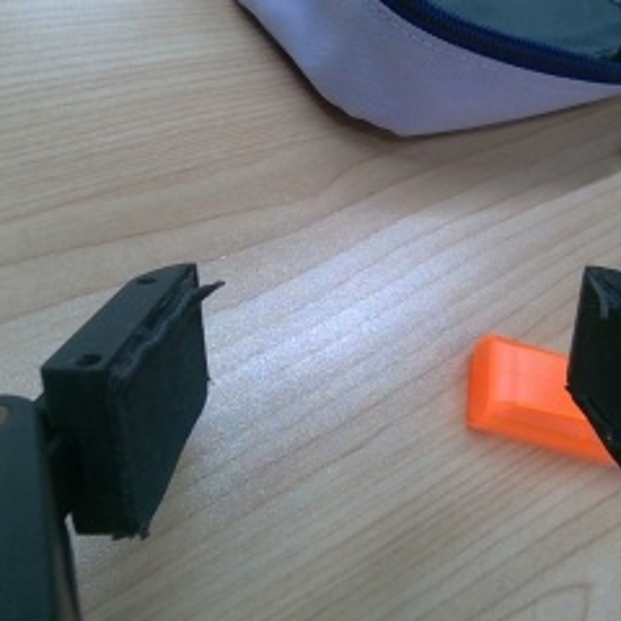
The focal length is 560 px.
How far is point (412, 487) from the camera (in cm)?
12.8
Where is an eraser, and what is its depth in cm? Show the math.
Pixel: (523, 410)
Edges: (532, 444), (557, 352)
Size in the image = √((557 − 532)² + (444 − 352)²) = 95 px
True size ≈ 2.4 cm
Depth = focal length × true size / size in the image = 560 × 2.4 / 95 = 14.1 cm
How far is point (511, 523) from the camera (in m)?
0.13
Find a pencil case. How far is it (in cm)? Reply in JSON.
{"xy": [428, 65], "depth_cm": 15.1}
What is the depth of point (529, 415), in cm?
13.2
